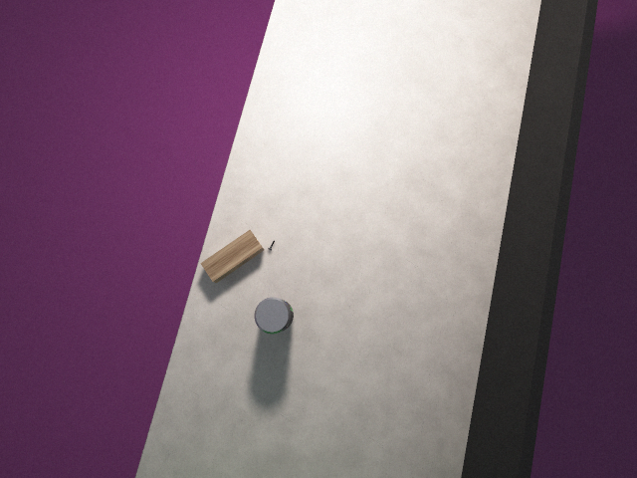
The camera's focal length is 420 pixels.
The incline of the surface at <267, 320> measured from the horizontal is 0°.
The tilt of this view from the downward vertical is 10°.
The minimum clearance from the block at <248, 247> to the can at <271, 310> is 11 centimeters.
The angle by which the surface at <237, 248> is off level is 0°.
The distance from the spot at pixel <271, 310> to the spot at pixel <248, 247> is 17 centimeters.
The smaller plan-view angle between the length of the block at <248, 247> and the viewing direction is 56°.
